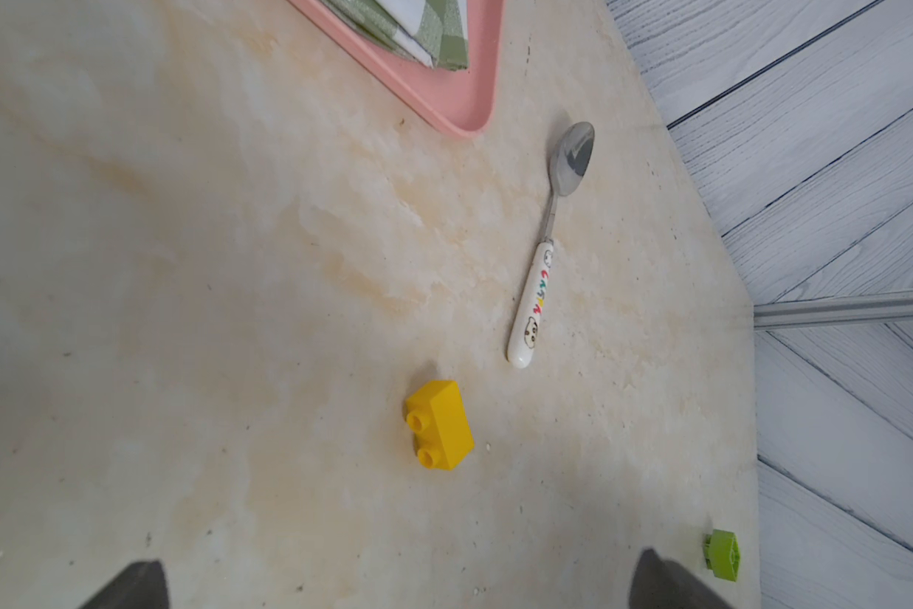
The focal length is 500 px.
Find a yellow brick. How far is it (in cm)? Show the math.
Pixel: (438, 424)
Edges: (413, 433), (466, 418)
Size in pixels = √((466 − 413)² + (433 − 418)²) = 55 px
Real size ≈ 2.5 cm
Distance = focal length × real size ÷ size in pixels = 500 × 2.5 ÷ 55 = 22.7 cm
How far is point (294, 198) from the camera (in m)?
0.188
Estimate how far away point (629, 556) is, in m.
0.373
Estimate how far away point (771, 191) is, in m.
0.620
